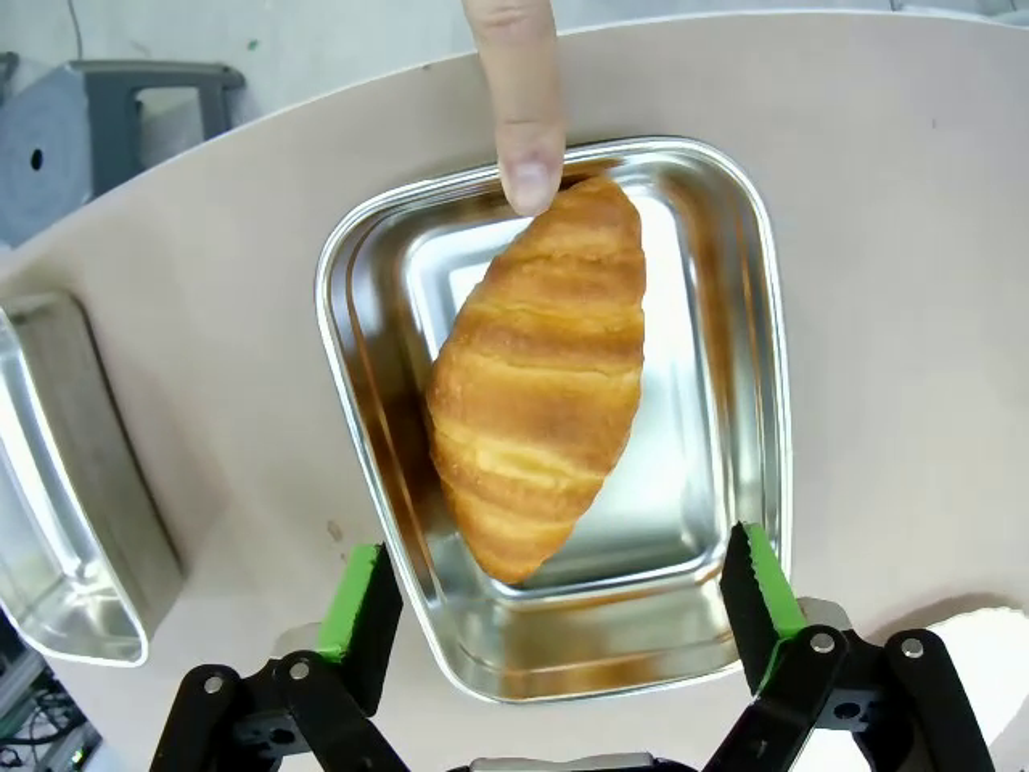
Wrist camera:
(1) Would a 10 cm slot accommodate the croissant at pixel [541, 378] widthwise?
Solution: Yes
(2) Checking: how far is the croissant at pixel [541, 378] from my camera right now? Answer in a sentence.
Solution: Relative to the camera, the croissant at pixel [541, 378] sits at a depth of 0.173 m.
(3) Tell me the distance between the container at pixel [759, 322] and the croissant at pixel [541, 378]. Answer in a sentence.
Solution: The container at pixel [759, 322] and the croissant at pixel [541, 378] are 0.068 m apart.
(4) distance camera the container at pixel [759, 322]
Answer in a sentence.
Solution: The container at pixel [759, 322] lies at roughly 0.162 m from the camera.
